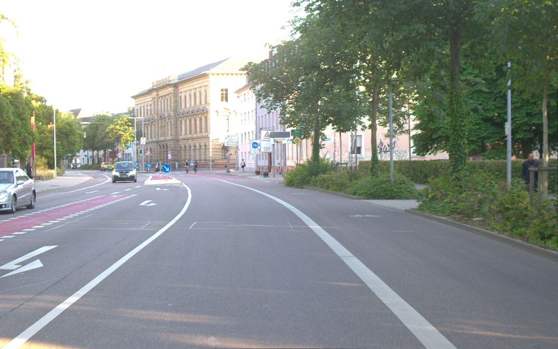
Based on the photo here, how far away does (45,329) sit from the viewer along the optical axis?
8.97m

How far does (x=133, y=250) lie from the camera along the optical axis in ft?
54.3

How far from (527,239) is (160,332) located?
1076 cm

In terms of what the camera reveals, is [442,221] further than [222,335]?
Yes

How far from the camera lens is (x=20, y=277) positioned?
42.9 ft

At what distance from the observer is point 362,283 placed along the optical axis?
12.4 meters

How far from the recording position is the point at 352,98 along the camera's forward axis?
4955 cm

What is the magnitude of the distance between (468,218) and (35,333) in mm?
16525

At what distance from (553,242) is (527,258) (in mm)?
1376

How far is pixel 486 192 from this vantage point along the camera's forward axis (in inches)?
1047

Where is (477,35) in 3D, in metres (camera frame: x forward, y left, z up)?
(28.90, -5.82, 3.91)

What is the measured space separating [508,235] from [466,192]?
7755 millimetres

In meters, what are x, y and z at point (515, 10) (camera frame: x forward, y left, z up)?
(18.23, -4.37, 2.92)

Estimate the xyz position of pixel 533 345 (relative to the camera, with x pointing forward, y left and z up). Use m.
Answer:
(8.57, -2.21, -1.49)

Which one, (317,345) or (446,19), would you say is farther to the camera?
(446,19)

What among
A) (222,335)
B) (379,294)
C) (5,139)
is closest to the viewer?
(222,335)

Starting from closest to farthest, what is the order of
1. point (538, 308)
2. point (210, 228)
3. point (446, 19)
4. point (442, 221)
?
point (538, 308)
point (210, 228)
point (442, 221)
point (446, 19)

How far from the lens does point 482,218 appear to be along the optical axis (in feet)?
75.3

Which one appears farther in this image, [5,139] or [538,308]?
[5,139]

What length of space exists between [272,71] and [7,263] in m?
42.8

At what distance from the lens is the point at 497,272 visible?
1380 centimetres

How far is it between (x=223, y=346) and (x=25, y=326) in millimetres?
2087

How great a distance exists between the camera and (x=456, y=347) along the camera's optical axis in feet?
27.2
